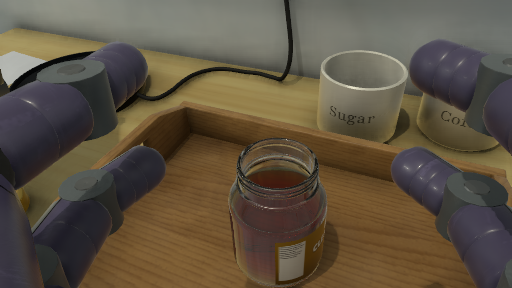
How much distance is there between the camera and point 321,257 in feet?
1.009

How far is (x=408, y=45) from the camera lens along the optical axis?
1.565 ft

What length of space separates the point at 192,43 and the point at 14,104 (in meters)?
0.535

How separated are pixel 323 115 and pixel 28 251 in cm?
38.5

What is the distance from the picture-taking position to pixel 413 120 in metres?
0.464

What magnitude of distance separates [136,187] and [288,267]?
0.152 metres

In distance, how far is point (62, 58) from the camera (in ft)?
1.934

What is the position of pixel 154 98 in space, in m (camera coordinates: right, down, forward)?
(-0.135, -0.060, 0.514)

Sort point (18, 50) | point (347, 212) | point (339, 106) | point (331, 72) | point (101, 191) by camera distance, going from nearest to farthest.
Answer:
1. point (101, 191)
2. point (347, 212)
3. point (339, 106)
4. point (331, 72)
5. point (18, 50)

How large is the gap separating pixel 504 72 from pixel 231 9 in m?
0.483

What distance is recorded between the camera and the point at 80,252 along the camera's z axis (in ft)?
0.395

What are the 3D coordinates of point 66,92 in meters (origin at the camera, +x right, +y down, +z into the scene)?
(-0.052, -0.014, 0.106)

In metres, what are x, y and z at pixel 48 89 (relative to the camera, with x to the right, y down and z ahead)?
(-0.055, -0.015, 0.103)

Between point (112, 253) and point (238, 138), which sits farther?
point (238, 138)

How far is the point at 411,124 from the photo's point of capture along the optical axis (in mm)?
458

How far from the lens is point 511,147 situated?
0.319 ft

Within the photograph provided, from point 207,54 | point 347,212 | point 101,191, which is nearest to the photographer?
point 101,191

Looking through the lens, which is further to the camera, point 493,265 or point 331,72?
point 331,72

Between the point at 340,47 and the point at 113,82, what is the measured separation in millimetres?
435

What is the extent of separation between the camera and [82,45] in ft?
2.206

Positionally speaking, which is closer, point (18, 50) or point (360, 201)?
point (360, 201)

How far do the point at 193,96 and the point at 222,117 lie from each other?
0.427 ft

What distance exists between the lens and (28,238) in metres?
0.067
